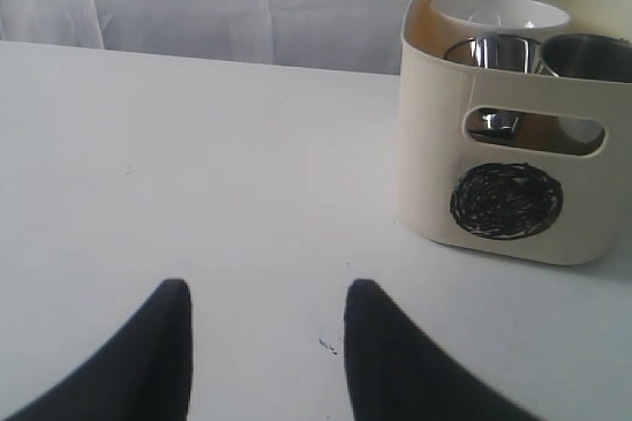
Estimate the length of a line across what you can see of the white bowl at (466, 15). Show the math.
True span ≈ 12.9 cm
Edge pixels: (437, 23), (563, 11)
Span in the image = √((563 - 437)² + (23 - 11)²) = 127 px
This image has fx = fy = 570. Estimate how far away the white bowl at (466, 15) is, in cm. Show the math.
Depth = focal length · true span / span in the image = 570 · 12.9 / 127 = 57.9 cm
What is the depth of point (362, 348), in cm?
10.7
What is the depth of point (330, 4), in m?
0.796
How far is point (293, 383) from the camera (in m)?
0.336
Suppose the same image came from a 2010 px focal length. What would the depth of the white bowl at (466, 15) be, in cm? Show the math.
Depth = focal length · true span / span in the image = 2010 · 12.9 / 127 = 204.2 cm
